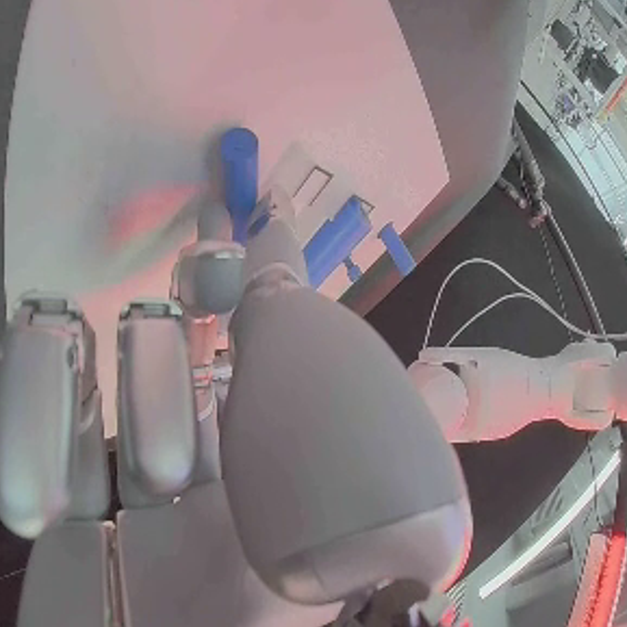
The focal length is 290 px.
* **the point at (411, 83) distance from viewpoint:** 5.6 inches
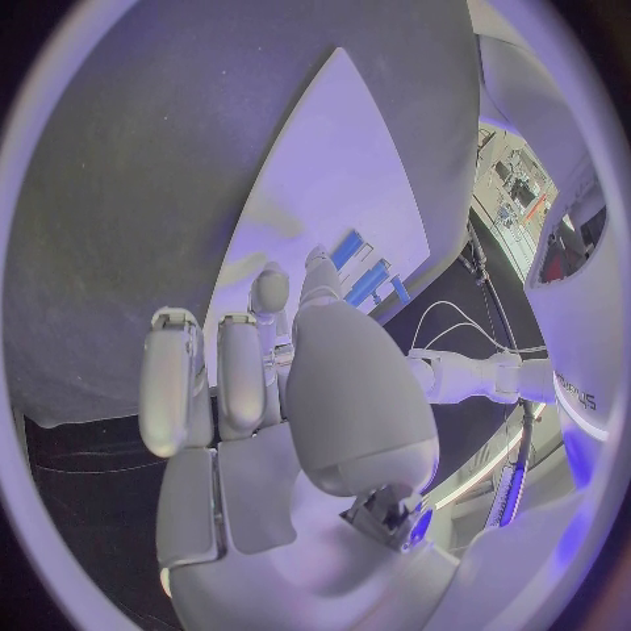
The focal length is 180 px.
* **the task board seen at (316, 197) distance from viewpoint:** 4.5 inches
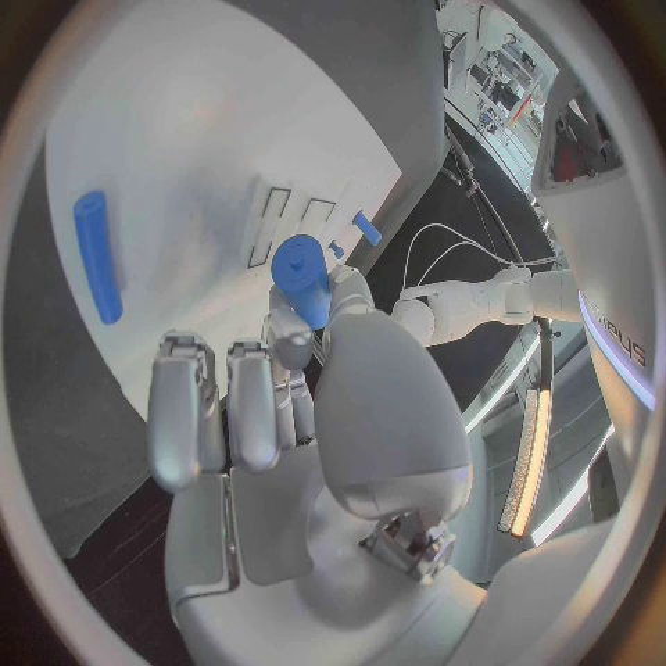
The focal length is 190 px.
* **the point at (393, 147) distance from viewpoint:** 7.2 inches
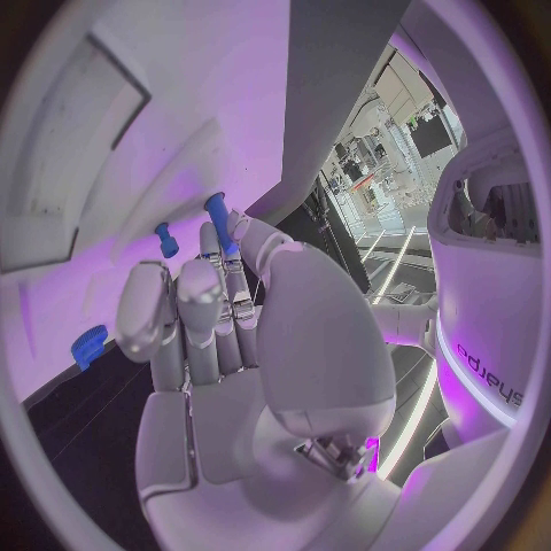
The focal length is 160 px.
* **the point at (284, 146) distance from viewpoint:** 5.5 inches
